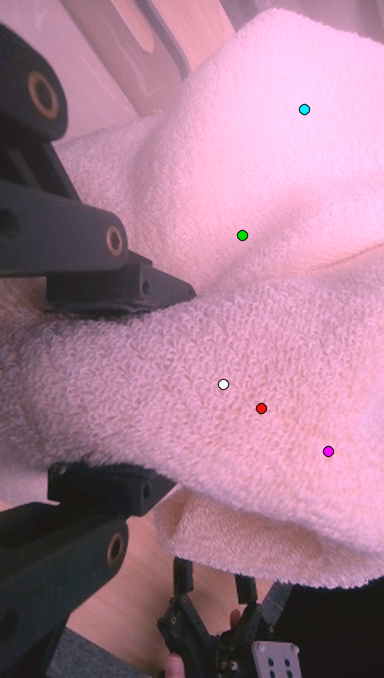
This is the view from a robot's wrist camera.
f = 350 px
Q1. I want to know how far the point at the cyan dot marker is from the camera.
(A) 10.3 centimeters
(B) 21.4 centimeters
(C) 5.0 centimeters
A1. (A)

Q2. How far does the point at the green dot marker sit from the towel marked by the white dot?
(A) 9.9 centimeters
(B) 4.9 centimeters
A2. (B)

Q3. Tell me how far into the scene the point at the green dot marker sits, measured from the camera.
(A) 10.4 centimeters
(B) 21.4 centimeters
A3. (A)

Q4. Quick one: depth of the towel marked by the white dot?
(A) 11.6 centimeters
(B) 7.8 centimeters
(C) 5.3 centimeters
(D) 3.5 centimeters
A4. (B)

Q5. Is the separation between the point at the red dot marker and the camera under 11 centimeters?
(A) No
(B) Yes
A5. (B)

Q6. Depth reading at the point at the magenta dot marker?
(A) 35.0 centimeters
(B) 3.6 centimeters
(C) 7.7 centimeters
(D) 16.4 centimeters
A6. (C)

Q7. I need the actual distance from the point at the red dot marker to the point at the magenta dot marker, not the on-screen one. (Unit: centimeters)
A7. 1.8 centimeters.

